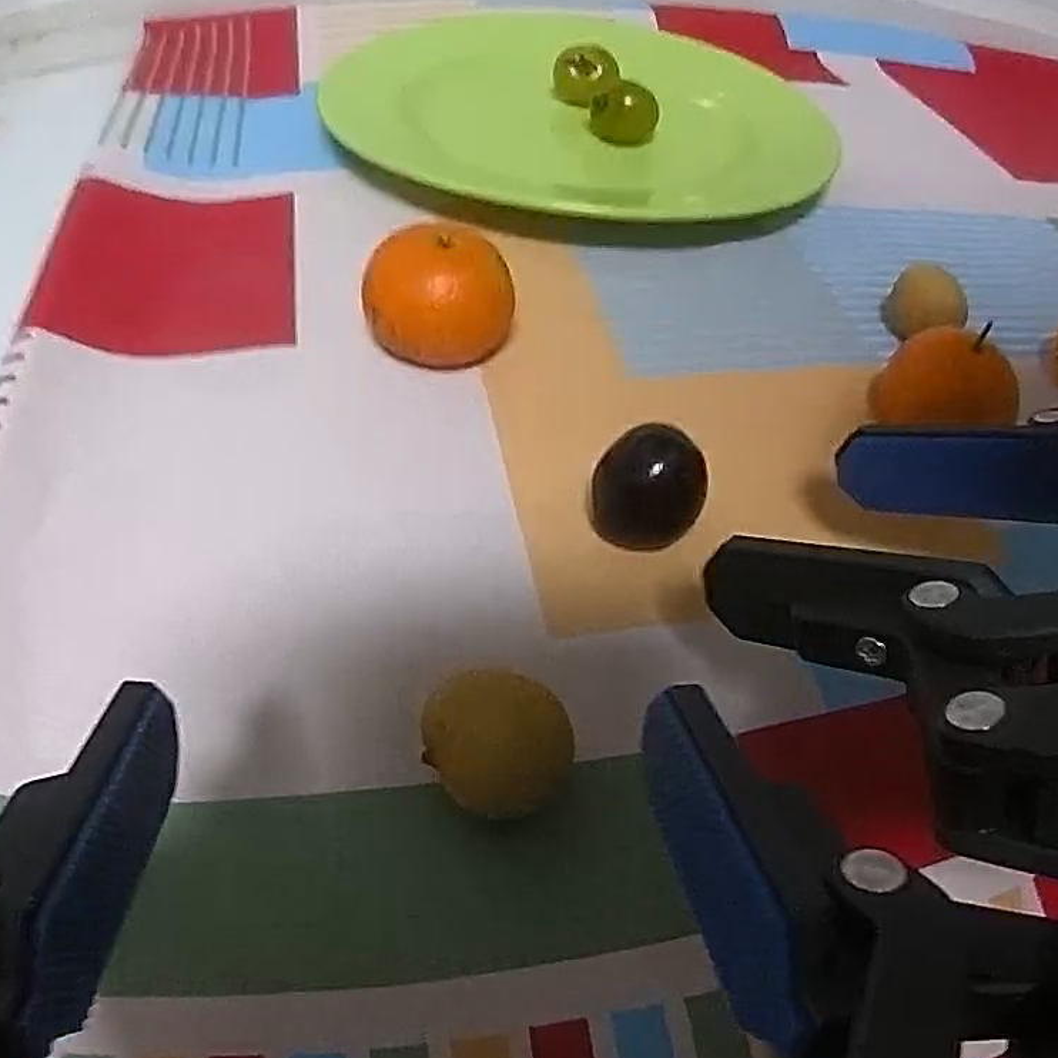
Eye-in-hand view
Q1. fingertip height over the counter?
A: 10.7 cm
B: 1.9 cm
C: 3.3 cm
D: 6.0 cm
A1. C

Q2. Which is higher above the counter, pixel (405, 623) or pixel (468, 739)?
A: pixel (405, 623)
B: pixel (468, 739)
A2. B

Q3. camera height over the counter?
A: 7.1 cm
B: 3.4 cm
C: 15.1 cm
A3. C

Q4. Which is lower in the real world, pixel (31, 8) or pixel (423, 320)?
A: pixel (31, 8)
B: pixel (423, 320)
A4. B

